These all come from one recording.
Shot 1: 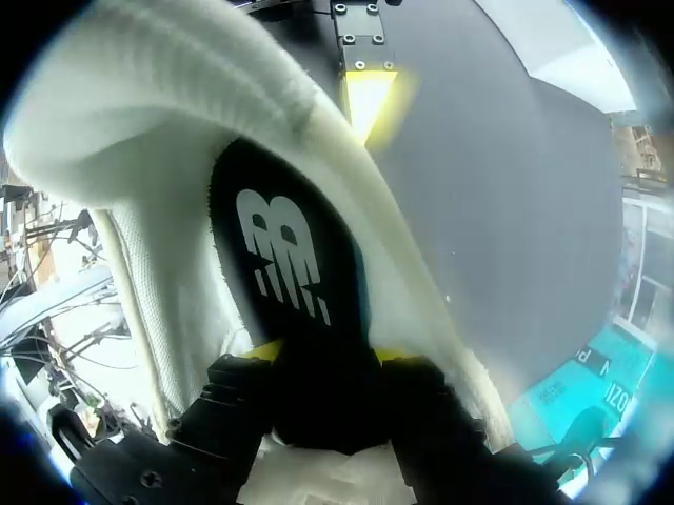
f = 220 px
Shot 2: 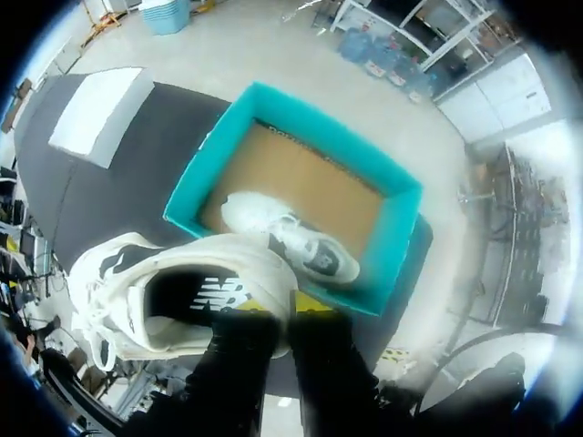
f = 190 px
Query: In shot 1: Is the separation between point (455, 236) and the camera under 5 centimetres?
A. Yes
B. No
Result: B
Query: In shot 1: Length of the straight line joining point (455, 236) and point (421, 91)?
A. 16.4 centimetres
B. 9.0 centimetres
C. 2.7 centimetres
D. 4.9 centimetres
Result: B
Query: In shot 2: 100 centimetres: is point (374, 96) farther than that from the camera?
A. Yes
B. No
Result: A
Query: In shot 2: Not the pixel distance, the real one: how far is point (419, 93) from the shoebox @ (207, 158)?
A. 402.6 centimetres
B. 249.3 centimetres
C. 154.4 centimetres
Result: B
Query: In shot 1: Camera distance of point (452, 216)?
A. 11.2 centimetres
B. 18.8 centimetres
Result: A
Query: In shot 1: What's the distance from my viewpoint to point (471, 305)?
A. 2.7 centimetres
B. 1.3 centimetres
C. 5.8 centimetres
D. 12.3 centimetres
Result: D
